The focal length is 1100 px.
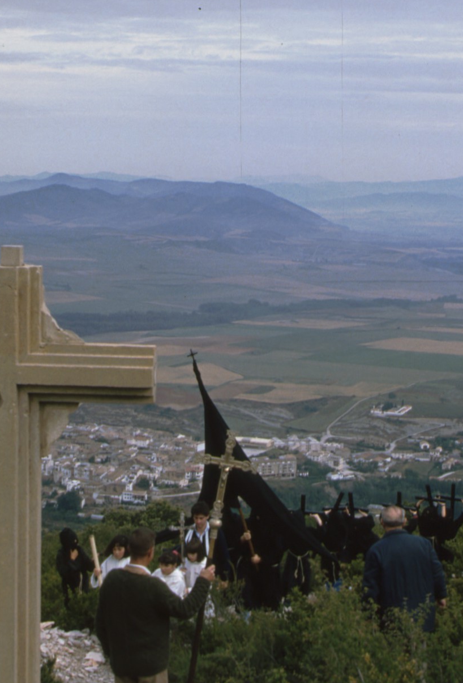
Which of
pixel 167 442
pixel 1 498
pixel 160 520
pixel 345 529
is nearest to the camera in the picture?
pixel 1 498

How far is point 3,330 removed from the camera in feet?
18.3

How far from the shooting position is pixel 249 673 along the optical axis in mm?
7145

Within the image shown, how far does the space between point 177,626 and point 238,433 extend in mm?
31925

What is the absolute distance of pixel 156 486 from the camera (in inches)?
991

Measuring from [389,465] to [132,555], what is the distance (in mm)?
36512

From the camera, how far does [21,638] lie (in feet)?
18.4

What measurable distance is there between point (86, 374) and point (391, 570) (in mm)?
2570

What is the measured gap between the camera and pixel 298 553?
8.86 metres

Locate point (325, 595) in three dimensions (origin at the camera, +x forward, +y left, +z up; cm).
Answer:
(781, -67, -182)

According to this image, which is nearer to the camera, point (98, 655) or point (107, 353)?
point (107, 353)

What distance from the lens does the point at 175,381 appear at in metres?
68.6

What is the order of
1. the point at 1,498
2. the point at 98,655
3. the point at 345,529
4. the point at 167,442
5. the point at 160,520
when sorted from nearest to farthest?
the point at 1,498 → the point at 98,655 → the point at 345,529 → the point at 160,520 → the point at 167,442

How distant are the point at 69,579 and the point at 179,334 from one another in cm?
6720

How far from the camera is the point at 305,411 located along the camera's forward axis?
55585 mm

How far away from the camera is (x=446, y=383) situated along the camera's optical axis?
231 feet

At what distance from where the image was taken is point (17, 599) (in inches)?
220

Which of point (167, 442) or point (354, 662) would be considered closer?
point (354, 662)

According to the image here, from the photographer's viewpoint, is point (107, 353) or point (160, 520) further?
point (160, 520)

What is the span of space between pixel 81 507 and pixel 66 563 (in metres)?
10.6

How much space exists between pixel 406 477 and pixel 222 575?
29277mm

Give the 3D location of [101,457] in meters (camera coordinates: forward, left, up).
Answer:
(30.87, 3.62, -3.25)

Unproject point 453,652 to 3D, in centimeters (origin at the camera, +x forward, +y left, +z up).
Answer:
(664, -136, -191)
